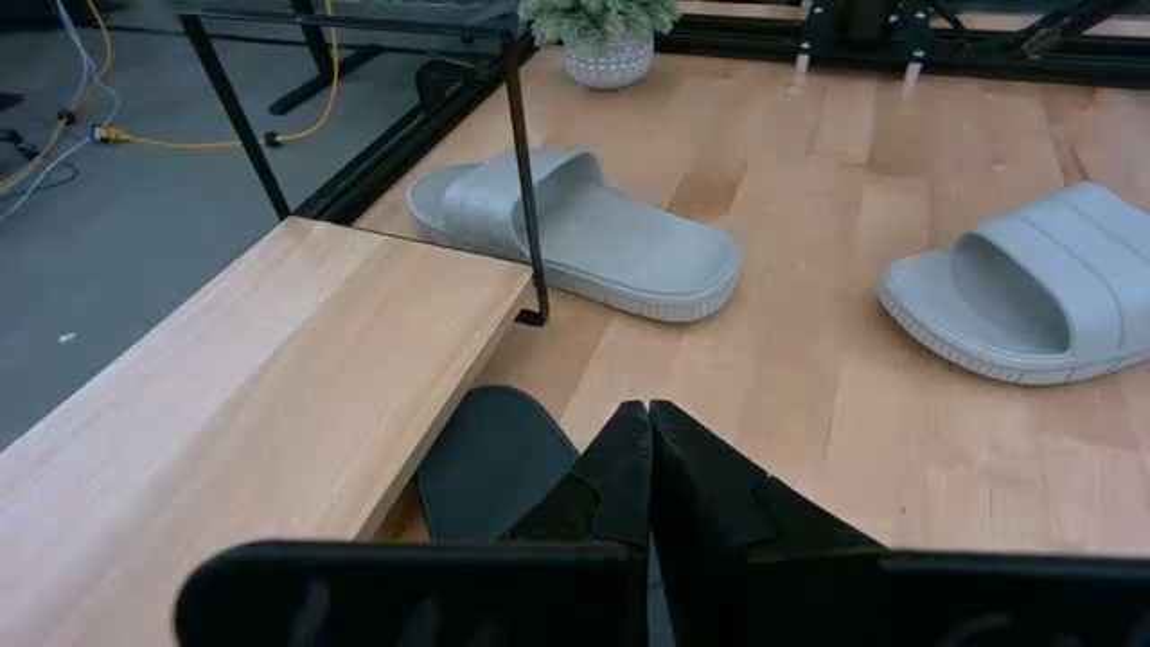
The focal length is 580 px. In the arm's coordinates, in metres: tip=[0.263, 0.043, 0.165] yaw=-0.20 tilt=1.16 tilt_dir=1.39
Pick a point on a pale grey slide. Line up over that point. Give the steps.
Pale grey slide: at (1025, 302)
Where the gripper would land: below the picture
Offset right in the picture ≈ 0.231 m
Offset up in the picture ≈ 0.177 m
Picture right, in the arm's axes = (cos(yaw), sin(yaw)) = (cos(-0.20), sin(-0.20)) = (0.980, -0.199)
Picture up, in the arm's axes = (-sin(yaw), cos(yaw)) = (0.199, 0.980)
Move = offset right × picture right + offset up × picture up = 0.231 × (0.980, -0.199) + 0.177 × (0.199, 0.980) = (0.262, 0.127) m
Target = tip + move = (0.263, 0.043) + (0.262, 0.127) = (0.525, 0.170) m
Length of the move = √(0.262² + 0.127²) = 0.291 m
Lined up before the move (within 0.02 m)? 0.291 ≥ 0.02, so no
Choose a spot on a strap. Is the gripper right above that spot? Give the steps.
Strap: at (486, 221)
Where the gripper would land: below the picture
Offset right in the picture ≈ -0.079 m
Offset up in the picture ≈ 0.264 m
Picture right, in the arm's axes = (cos(yaw), sin(yaw)) = (cos(-0.20), sin(-0.20)) = (0.980, -0.199)
Picture up, in the arm's axes = (-sin(yaw), cos(yaw)) = (0.199, 0.980)
Move = offset right × picture right + offset up × picture up = -0.079 × (0.980, -0.199) + 0.264 × (0.199, 0.980) = (-0.025, 0.274) m
Target = tip + move = (0.263, 0.043) + (-0.025, 0.274) = (0.238, 0.317) m
Length of the move = √((-0.025)² + 0.274²) = 0.275 m
Lined up (within 0.02 m)? 0.275 ≥ 0.02, so no
